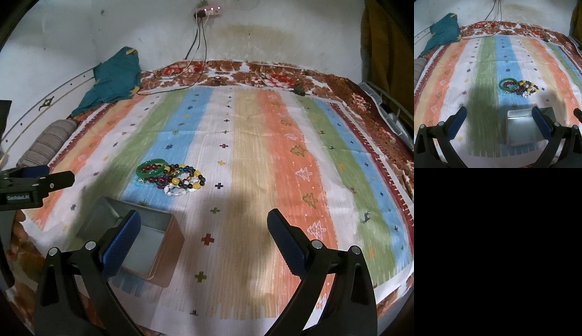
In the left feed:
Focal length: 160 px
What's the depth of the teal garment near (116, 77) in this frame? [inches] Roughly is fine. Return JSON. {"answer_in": 30}
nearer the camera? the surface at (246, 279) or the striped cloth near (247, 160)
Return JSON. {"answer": "surface at (246, 279)"}
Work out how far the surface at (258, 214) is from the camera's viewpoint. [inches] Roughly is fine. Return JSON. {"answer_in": 10}
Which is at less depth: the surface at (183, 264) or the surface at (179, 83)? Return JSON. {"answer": "surface at (183, 264)"}
